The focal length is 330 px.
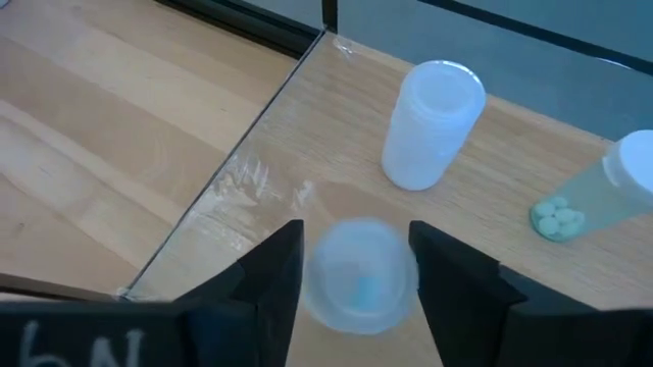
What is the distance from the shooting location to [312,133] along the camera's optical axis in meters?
0.190

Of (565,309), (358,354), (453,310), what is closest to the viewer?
(565,309)

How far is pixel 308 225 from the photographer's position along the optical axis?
0.168 metres

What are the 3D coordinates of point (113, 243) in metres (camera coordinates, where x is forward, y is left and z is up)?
(0.213, 0.136, -0.039)

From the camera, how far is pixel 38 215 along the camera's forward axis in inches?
8.77

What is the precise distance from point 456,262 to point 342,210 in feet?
0.312

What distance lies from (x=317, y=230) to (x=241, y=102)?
138 millimetres

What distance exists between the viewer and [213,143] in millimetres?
242

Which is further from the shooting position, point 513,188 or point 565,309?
point 513,188

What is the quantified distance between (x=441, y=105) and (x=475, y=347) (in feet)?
0.282

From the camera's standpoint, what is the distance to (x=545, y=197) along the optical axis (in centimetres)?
16.5

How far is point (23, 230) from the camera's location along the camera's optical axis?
0.218m

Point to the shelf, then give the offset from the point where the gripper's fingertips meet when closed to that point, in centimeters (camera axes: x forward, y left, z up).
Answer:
(305, 153), offset (7.6, 2.1, 3.5)

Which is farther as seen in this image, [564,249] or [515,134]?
[515,134]

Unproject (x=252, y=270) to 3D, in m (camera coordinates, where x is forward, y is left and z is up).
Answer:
(0.072, 0.016, -0.019)

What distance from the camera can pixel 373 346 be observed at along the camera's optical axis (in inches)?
5.67

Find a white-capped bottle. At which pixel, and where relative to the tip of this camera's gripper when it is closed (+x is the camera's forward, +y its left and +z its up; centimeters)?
(359, 275), offset (-1.9, 0.1, -0.6)

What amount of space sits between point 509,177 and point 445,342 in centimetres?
11.9

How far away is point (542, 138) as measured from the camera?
0.593ft
